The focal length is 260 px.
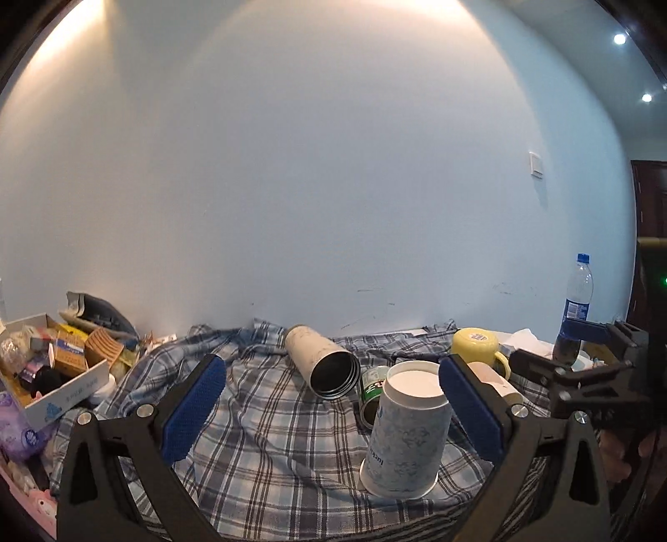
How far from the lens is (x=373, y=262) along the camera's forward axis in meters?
0.588

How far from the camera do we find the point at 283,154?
1.622ft

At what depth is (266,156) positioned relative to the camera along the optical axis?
488 mm

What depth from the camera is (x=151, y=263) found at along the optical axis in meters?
0.476

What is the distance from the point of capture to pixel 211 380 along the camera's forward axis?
0.309 ft

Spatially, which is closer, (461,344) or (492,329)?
(461,344)

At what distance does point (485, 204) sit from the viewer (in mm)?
626

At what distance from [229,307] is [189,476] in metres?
0.394

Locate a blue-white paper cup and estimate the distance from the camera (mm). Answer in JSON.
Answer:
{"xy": [406, 429], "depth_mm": 170}

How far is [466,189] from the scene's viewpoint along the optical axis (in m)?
0.603

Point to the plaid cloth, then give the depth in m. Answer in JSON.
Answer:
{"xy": [259, 421], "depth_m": 0.306}

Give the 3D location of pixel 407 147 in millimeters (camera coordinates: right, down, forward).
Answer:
(182, -326, 546)

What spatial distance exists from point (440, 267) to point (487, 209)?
0.804ft

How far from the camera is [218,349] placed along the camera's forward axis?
0.457 meters

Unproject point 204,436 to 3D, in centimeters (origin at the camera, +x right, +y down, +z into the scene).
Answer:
(-16.6, 20.2, 25.7)

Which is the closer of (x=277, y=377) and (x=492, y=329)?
(x=277, y=377)

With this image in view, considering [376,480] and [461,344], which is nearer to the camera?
[376,480]

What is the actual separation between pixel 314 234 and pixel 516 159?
0.733m

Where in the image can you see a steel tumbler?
[322,360]

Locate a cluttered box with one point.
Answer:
(46, 371)

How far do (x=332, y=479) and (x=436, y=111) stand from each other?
796 mm
